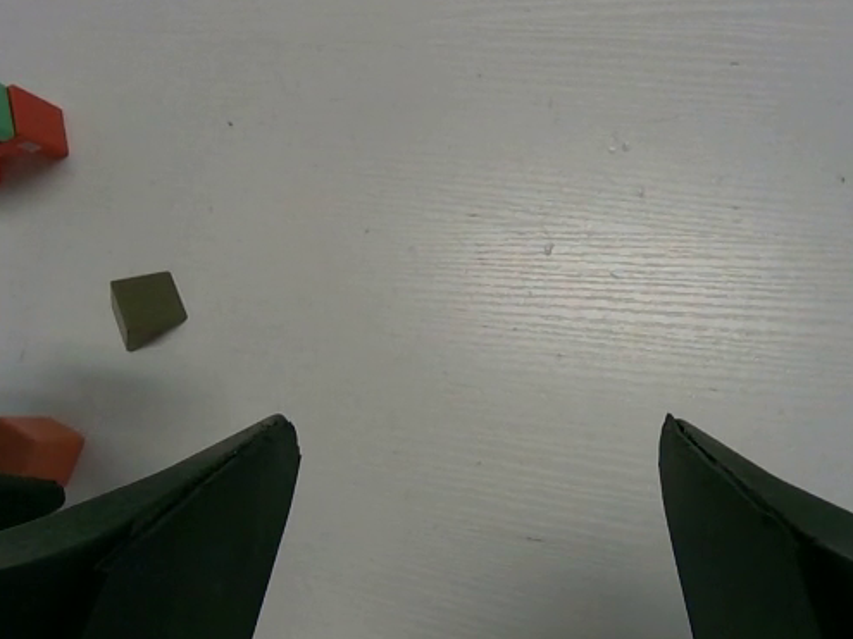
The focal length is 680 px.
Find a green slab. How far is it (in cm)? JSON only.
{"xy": [147, 302], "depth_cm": 34.1}
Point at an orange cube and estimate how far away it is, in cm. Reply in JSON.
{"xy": [24, 445], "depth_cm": 33.0}
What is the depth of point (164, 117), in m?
0.362
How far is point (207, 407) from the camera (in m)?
0.340
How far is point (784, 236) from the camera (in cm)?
28.0
